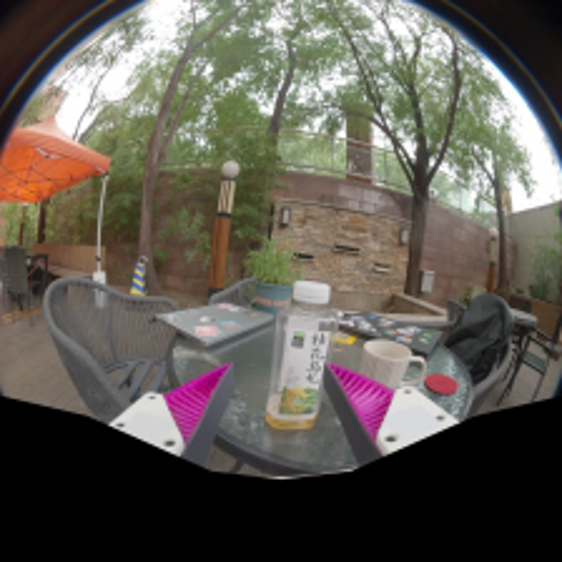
From the potted plant at 272,264, how far is pixel 355,244? -> Around 3150 mm.
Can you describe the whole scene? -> A glass table stands on a patio with woven chairs around it, and a bottle, a mug, sticker-covered laptops and a plant sit on top. Behind it are tall trees, a stone wall and a lamp post, with an orange canopy off to the left. Two gripper fingers with magenta ribbed insides reach in from the bottom.
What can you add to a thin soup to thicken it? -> A cornstarch slurry
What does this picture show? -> It shows an outdoor patio table with a drink bottle, a mug, laptops and a potted plant on it, seen between two gripper fingers.
Measured from the camera, is pixel 445,227 farther than pixel 322,460? -> yes
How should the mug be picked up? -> Grip it by the handle or around its sides and keep it upright in case there is something in it.
Am I right that the white cup at 390,367 is closer to the camera than the potted plant at 272,264, or not? -> yes
